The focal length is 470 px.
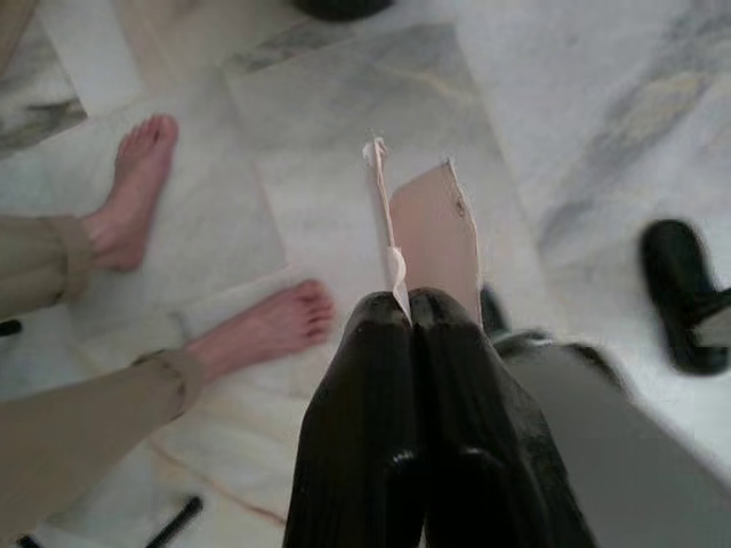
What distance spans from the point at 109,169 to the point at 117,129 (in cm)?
6.4

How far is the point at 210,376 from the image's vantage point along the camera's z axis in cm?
59.5

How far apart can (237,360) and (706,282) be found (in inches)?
23.50

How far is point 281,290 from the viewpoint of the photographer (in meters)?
0.655

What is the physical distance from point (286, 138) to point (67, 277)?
342mm

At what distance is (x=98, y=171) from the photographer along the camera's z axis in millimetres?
741

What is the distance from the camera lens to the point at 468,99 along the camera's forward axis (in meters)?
0.624

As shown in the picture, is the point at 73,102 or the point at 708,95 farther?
the point at 73,102

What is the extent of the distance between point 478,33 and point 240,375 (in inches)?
23.28

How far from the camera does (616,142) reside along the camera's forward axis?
59.1 cm

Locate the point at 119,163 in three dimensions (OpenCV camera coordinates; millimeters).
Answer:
(-379, -164, 696)

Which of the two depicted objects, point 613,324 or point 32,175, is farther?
point 32,175

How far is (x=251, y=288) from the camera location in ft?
2.278

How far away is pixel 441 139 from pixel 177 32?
43.9 centimetres

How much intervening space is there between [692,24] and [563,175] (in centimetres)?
23.1

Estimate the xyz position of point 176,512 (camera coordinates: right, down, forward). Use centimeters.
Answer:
(-31.6, 39.0, 75.1)

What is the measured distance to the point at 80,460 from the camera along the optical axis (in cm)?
41.1

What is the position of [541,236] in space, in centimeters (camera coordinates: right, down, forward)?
(22.5, -4.7, 61.1)

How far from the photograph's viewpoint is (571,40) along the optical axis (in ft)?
1.958

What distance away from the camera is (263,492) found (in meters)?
0.708
